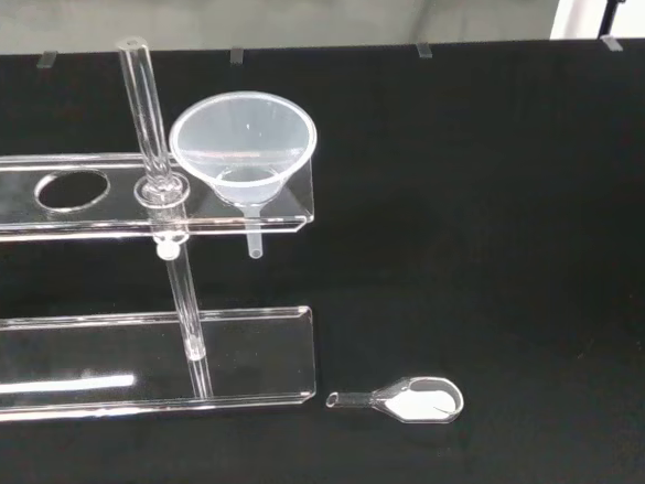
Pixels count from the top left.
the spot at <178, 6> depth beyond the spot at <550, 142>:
36.8 centimeters
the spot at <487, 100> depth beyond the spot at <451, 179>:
12.5 centimeters
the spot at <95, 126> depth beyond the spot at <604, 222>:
12.3 centimeters
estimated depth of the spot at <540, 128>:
84.1 centimeters
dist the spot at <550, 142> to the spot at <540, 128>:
3.3 centimeters
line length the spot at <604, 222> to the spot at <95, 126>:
59.9 centimeters
